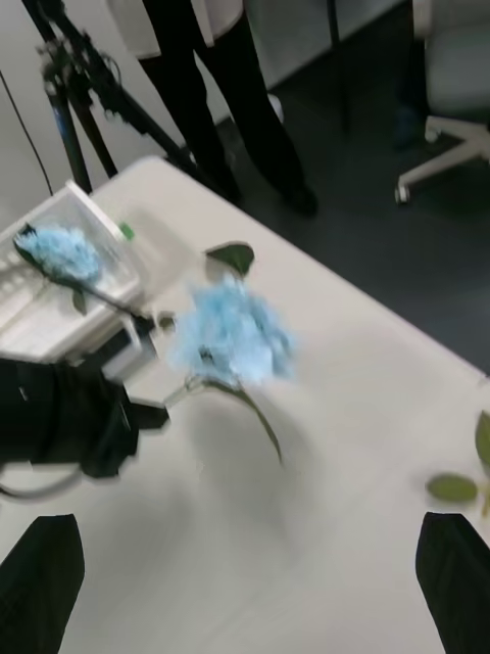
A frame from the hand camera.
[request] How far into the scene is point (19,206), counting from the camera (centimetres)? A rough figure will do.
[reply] 211 cm or so.
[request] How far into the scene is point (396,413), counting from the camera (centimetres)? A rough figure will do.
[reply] 45 cm or so.
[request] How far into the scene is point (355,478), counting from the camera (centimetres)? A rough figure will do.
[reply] 43 cm or so.
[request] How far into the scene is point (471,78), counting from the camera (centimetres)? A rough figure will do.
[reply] 115 cm or so.
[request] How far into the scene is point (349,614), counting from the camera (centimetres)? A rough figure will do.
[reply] 37 cm or so.
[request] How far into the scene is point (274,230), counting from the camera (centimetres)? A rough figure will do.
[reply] 176 cm or so.
